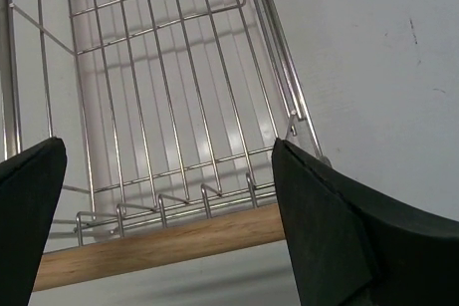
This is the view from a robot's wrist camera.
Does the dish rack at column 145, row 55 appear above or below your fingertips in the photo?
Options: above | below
above
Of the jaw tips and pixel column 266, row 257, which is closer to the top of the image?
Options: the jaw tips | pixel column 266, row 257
the jaw tips
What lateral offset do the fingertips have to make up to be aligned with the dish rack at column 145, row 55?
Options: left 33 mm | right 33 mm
left 33 mm
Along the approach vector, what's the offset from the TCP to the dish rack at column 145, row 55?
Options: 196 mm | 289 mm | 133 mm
196 mm
